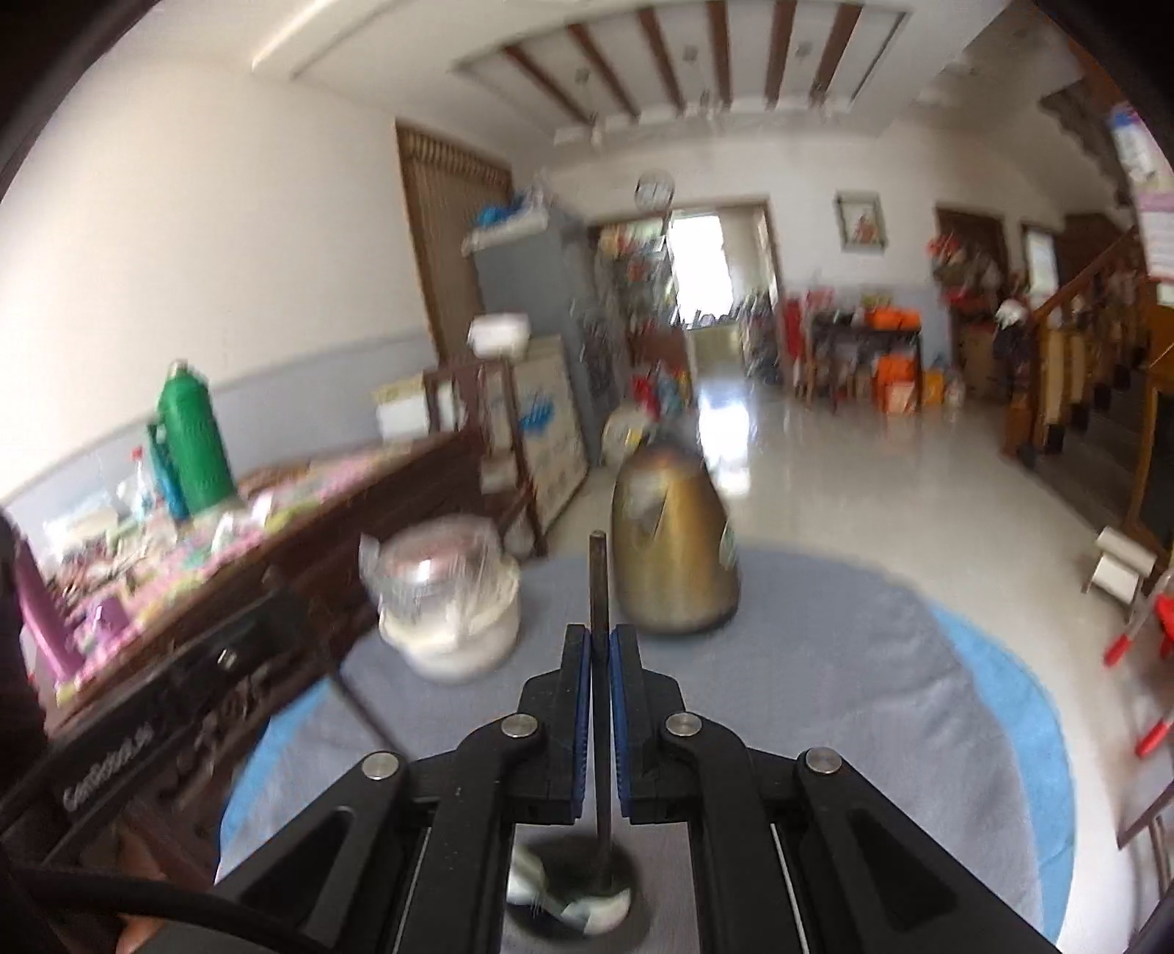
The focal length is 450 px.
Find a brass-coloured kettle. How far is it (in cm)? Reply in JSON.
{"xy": [674, 558], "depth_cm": 46.6}
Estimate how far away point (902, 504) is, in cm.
180.0
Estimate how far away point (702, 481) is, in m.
0.461
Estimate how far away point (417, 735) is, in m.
0.419
